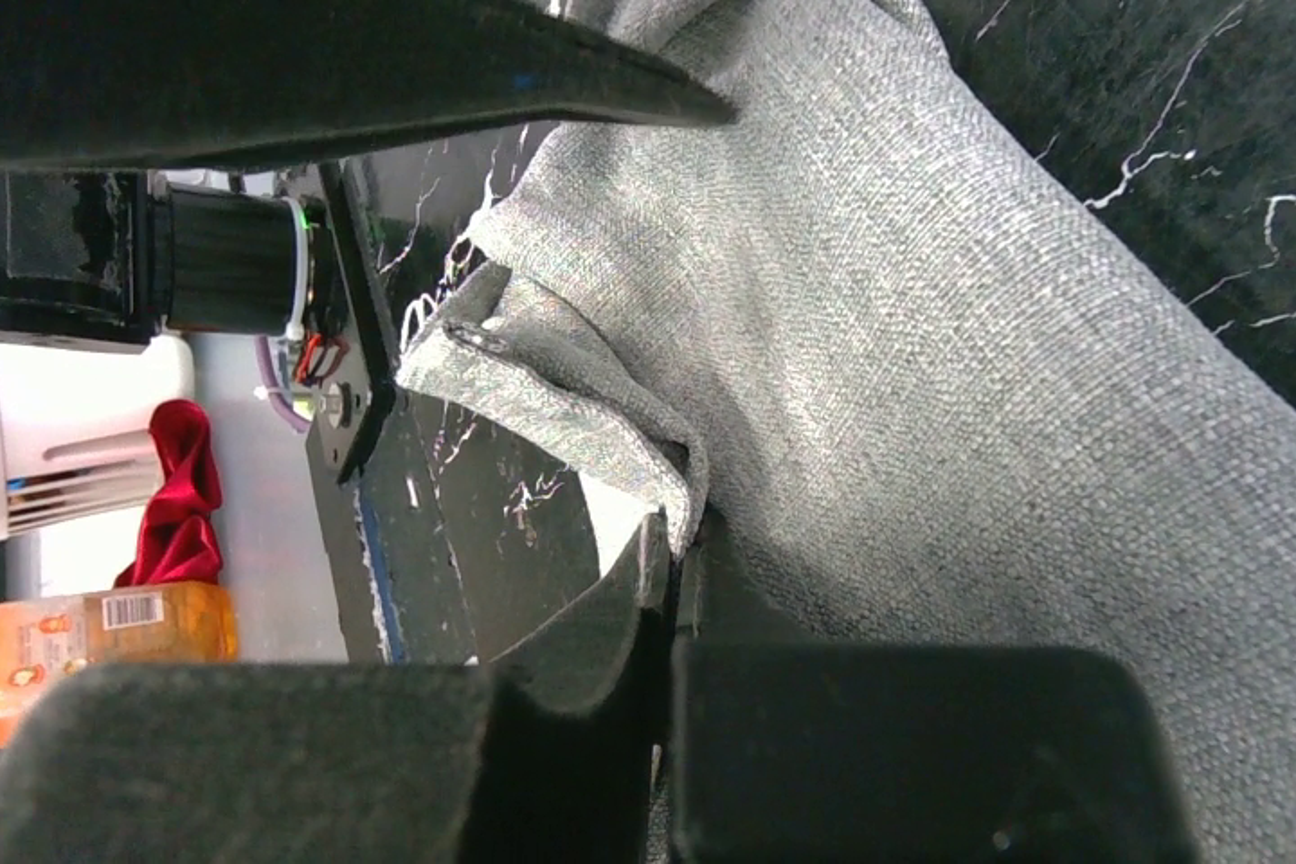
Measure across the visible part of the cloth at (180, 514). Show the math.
True size ≈ 13.4 cm
Edge pixels: (166, 581), (204, 413)
Size in pixels = √((204 − 166)² + (581 − 413)²) = 172 px
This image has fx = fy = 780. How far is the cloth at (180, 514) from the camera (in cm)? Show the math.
Depth = focal length × true size / size in pixels = 780 × 13.4 / 172 = 60.8 cm
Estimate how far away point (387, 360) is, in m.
0.31
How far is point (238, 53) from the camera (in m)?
0.06
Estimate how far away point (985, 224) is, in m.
0.10
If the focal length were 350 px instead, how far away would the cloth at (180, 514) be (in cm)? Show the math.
Depth = focal length × true size / size in pixels = 350 × 13.4 / 172 = 27.3 cm
